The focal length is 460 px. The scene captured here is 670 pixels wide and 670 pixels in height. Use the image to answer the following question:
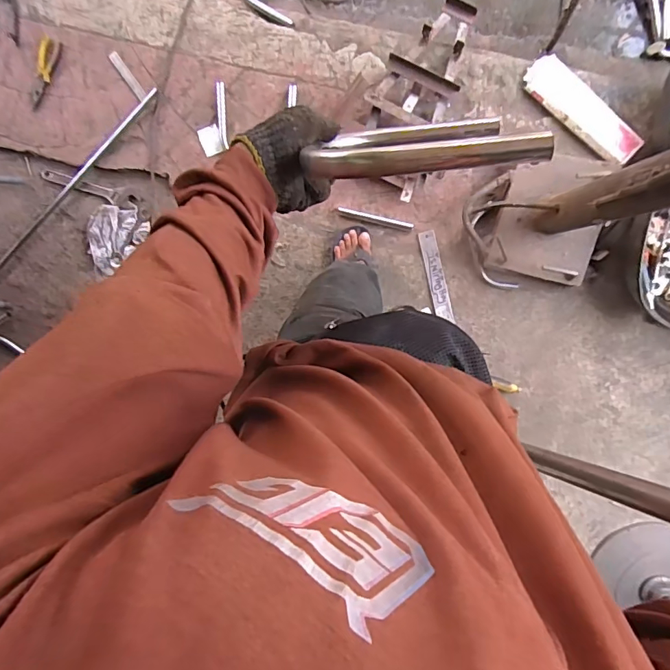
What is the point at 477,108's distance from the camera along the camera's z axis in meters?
1.171

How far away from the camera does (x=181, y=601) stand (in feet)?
0.385

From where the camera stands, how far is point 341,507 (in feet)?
0.555

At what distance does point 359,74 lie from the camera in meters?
1.131

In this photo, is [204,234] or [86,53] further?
[86,53]

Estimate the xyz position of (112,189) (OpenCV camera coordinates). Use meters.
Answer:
(-0.622, -0.408, 1.274)

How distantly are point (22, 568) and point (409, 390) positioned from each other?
0.857 feet

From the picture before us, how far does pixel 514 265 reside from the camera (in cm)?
115.0

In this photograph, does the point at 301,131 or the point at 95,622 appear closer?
the point at 95,622

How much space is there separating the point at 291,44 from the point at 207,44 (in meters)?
0.226

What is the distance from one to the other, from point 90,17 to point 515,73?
1.138 meters

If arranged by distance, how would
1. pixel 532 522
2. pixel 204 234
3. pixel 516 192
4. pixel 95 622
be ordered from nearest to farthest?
pixel 95 622 → pixel 532 522 → pixel 204 234 → pixel 516 192

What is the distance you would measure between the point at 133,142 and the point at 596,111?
1209 mm

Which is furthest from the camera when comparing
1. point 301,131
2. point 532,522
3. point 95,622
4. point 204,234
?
point 301,131

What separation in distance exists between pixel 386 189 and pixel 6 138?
3.591ft

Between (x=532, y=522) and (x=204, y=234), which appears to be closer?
(x=532, y=522)

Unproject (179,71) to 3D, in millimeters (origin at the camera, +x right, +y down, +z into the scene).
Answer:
(-417, -705, 1220)

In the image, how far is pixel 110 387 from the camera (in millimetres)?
206

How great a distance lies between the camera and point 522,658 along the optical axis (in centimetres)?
13.5

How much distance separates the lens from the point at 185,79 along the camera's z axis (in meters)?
1.221

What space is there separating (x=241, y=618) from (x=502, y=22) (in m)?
1.595

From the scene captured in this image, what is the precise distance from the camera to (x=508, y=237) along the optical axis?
3.720 feet

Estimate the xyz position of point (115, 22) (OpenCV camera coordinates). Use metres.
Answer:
(-0.589, -0.838, 1.223)
